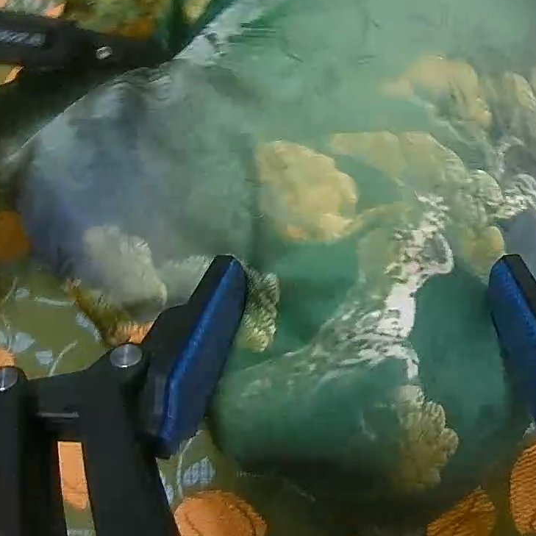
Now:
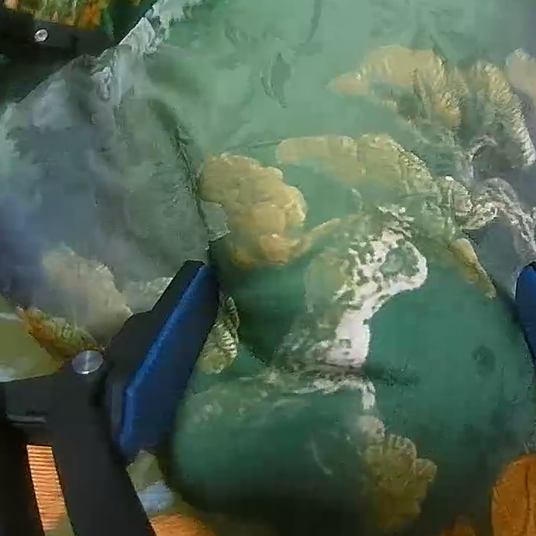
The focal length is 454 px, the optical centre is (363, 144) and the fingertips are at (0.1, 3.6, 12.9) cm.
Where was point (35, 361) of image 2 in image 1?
[76, 342]
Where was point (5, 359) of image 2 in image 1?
[46, 343]
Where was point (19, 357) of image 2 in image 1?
[62, 342]
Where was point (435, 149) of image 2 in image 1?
[469, 146]
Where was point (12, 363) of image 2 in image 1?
[53, 348]
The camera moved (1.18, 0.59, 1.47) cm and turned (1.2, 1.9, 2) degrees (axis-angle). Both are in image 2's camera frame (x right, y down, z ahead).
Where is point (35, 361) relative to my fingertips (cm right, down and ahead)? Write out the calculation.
Same point in image 1: (76, 342)
Lens distortion: too large to triangulate
Depth ≈ 14.8 cm
Right of the camera ≈ -15.0 cm
Down from the camera ≈ 9.9 cm
From the fingertips = (right, down, depth) - fingertips = (-15.0, 9.9, 14.8) - (0.1, 3.6, 12.9) = (-15.1, 6.3, 1.9) cm
Between the fingers? no
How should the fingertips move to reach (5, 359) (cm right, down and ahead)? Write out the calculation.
Same point in image 1: (46, 343)
Lens distortion: too large to triangulate
Depth ≈ 14.5 cm
Right of the camera ≈ -17.0 cm
Down from the camera ≈ 10.2 cm
From the fingertips = (right, down, depth) - fingertips = (-17.0, 10.2, 14.5) - (0.1, 3.6, 12.9) = (-17.1, 6.6, 1.6) cm
Between the fingers? no
